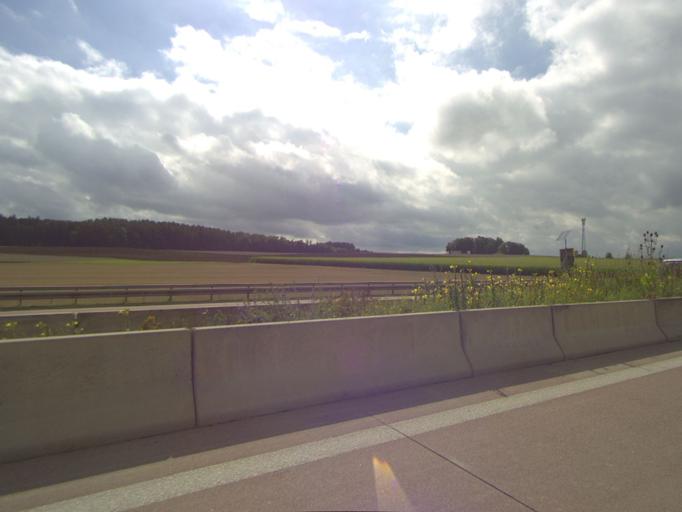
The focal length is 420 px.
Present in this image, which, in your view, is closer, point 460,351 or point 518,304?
point 460,351

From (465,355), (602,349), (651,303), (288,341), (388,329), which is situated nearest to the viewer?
(288,341)

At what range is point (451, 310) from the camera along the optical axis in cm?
567

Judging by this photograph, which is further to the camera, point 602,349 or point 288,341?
point 602,349

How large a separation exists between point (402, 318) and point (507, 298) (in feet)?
8.73

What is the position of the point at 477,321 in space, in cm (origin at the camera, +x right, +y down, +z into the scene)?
(194, 89, 590)

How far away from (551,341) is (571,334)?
61 centimetres

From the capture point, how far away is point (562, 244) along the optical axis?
41.5 meters

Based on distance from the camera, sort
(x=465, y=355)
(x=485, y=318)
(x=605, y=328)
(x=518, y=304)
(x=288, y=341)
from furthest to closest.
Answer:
(x=605, y=328)
(x=518, y=304)
(x=485, y=318)
(x=465, y=355)
(x=288, y=341)

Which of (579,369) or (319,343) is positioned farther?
(579,369)

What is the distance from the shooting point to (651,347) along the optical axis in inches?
288

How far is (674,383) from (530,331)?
6.02 feet

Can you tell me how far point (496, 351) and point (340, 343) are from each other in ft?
8.36

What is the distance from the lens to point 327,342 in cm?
468

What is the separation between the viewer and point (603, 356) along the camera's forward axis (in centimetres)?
645

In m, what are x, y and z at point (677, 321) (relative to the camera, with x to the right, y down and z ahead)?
(7.35, 1.38, 8.98)

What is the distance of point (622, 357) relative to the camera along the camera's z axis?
6.48 metres

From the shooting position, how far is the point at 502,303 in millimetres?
7241

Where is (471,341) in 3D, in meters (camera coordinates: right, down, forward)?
(1.83, 1.15, 5.81)

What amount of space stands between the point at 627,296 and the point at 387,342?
19.8 feet

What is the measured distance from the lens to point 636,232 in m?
8.81

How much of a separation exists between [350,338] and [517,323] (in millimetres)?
3006

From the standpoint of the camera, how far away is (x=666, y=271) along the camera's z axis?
1057 centimetres
